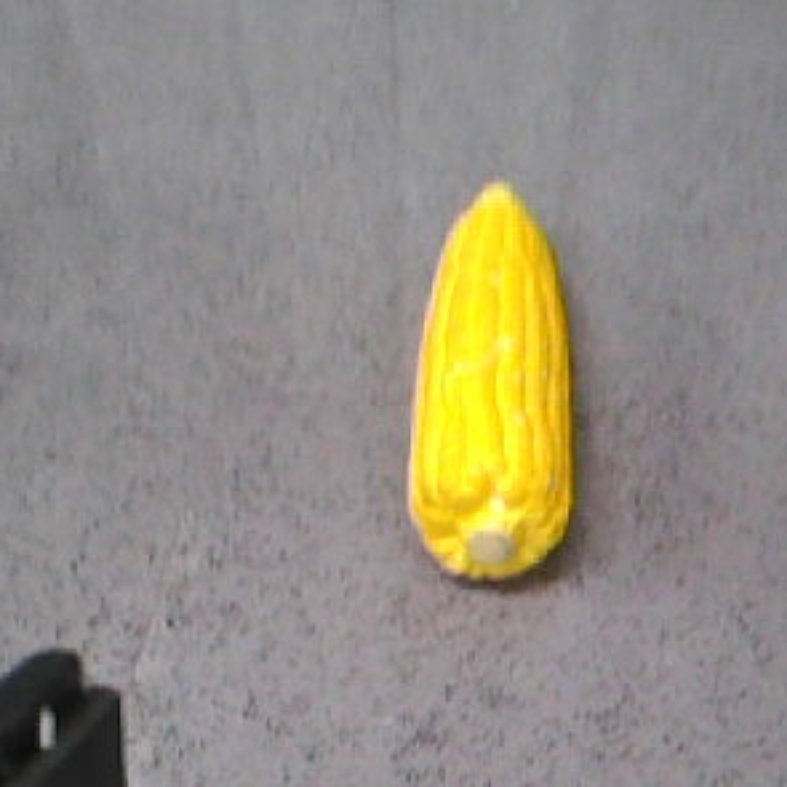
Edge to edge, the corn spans 47 mm.
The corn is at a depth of 378 mm.
